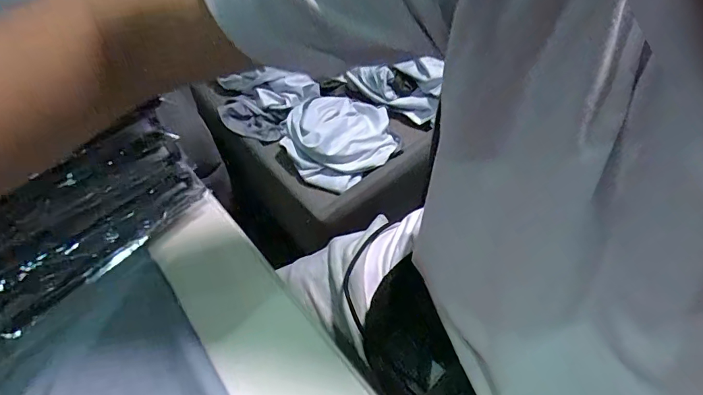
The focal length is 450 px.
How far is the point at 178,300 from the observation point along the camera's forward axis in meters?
0.37

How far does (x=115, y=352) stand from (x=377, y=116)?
821 mm

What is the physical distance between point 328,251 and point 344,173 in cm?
40.2

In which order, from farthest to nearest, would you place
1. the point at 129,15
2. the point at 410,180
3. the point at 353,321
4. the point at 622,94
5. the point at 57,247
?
the point at 410,180 → the point at 353,321 → the point at 57,247 → the point at 129,15 → the point at 622,94

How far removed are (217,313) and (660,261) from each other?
0.31m

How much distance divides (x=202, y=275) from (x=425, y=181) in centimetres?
68.4

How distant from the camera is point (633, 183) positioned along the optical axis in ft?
0.73

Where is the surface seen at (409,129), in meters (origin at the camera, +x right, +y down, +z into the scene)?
(0.136, -0.158, 1.051)

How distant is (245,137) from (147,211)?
675 millimetres

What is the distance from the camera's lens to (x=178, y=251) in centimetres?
39.6

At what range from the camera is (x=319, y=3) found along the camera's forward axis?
0.759 feet

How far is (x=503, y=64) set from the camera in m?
0.23

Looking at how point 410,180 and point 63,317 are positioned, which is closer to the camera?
point 63,317

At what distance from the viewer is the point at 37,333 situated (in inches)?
14.08

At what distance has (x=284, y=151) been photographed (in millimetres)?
986

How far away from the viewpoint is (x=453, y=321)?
1.175ft

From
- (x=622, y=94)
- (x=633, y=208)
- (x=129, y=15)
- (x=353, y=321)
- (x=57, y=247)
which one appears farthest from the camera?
(x=353, y=321)

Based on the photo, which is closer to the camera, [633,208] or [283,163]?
[633,208]

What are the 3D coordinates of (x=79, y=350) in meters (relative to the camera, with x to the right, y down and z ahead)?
(-0.215, 0.121, 0.356)

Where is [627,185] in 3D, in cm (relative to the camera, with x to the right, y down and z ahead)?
(13.8, -0.6, 22.6)

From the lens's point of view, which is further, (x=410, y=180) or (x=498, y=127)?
(x=410, y=180)

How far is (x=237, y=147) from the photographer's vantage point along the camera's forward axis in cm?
103.4

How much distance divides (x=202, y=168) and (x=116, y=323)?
2.252 ft
